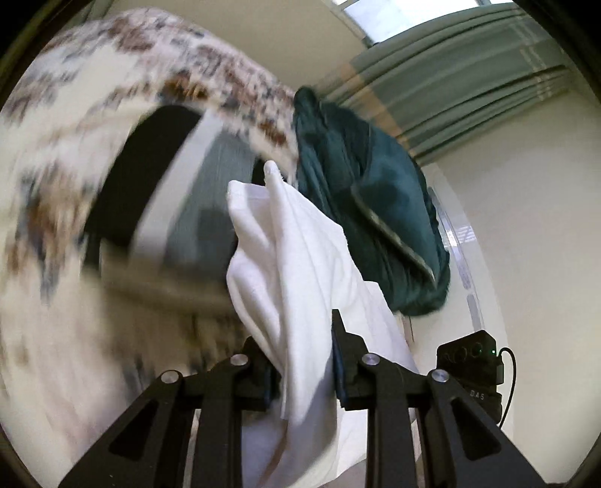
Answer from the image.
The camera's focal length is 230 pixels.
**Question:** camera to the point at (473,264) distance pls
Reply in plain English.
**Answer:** Seen from the camera, the point at (473,264) lies at a depth of 938 millimetres.

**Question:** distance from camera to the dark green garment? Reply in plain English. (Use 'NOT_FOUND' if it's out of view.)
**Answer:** Along the camera's viewing axis, the dark green garment is 550 millimetres out.

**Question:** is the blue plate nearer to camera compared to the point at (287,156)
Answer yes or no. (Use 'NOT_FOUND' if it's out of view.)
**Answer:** NOT_FOUND

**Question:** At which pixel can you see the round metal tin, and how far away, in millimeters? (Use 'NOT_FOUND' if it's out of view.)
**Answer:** NOT_FOUND

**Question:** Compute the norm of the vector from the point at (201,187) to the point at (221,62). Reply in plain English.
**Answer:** Straight-line distance, the point at (201,187) to the point at (221,62): 728 millimetres.

